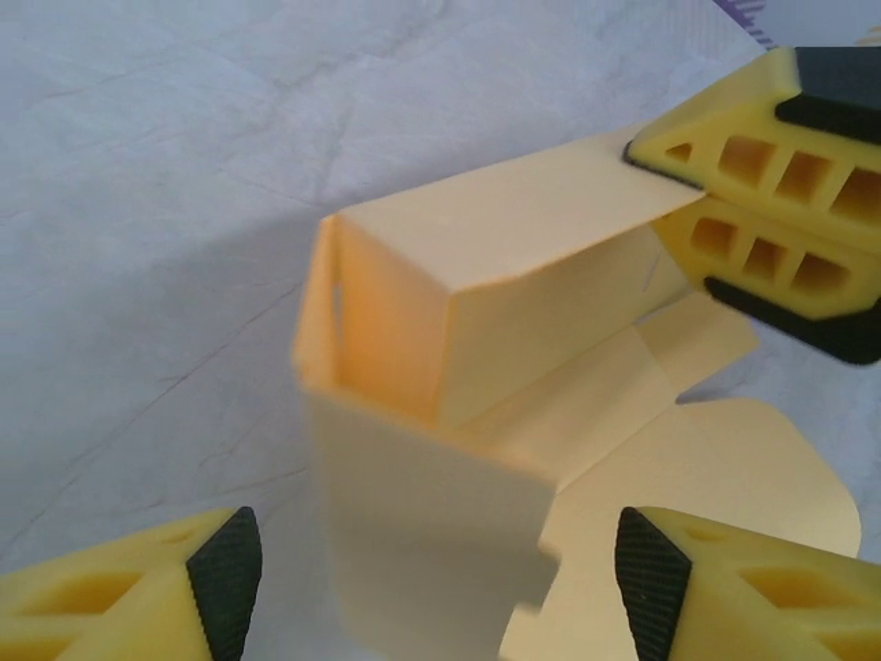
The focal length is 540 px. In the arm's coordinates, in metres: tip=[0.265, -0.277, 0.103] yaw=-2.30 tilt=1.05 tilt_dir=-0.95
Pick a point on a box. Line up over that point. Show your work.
Box: at (453, 276)
Going straight down, the gripper lands at: (333, 592)
Offset right in the image ≈ -0.005 m, ignoring height (the point only appears right of the landing spot because of the viewpoint)
Offset up in the image ≈ 0.039 m
Image right, in the arm's axes = (cos(yaw), sin(yaw)) = (cos(-2.30), sin(-2.30)) = (-0.666, -0.746)
Image up, in the arm's axes = (-sin(yaw), cos(yaw)) = (0.746, -0.666)
Move = offset right × image right + offset up × image up = -0.005 × (-0.666, -0.746) + 0.039 × (0.746, -0.666) = (0.032, -0.022) m
Target = tip + move = (0.265, -0.277) + (0.032, -0.022) = (0.297, -0.299) m
Distance to move = √(0.032² + (-0.022)²) = 0.039 m
Lined up already (within 0.02 m)? 0.039 ≥ 0.02, so no
